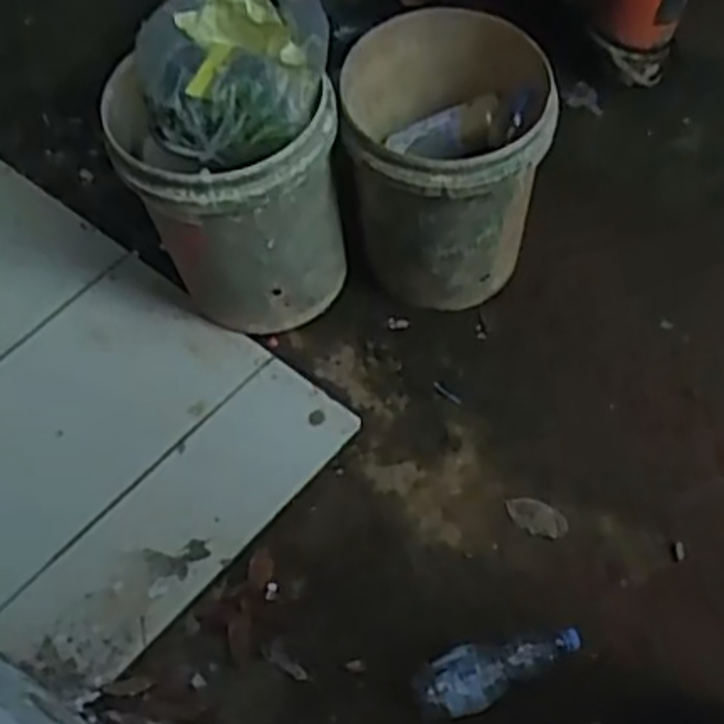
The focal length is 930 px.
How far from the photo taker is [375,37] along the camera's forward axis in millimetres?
1448

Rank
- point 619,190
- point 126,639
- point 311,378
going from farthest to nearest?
point 619,190 > point 311,378 > point 126,639

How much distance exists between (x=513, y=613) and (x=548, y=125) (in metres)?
0.71

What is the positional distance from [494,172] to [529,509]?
513mm

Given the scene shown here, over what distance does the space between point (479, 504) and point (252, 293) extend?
0.50 m

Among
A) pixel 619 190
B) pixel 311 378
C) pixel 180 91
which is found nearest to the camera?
pixel 180 91

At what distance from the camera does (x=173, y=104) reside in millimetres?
1246

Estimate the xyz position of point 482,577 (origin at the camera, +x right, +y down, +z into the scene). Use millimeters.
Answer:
(184, 326, 1385)

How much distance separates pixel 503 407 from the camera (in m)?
1.55

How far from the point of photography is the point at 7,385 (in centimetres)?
154.5

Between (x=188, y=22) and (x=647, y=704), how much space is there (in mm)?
1140

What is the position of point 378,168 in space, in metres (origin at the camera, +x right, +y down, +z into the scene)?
(0.027, -0.273, 1.353)

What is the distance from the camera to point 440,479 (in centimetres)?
148.9

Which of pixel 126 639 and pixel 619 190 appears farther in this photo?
pixel 619 190

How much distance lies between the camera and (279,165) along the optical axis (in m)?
1.32

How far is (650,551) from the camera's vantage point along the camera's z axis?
1.39m

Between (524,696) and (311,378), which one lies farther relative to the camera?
(311,378)

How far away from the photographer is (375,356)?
1.61 meters

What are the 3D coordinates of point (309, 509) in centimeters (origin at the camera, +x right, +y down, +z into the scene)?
(-7.9, 23.1, 144.9)

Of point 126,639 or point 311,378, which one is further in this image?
point 311,378

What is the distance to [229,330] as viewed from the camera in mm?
1642

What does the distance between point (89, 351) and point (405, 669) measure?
2.405ft

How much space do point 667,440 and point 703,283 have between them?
0.41 m
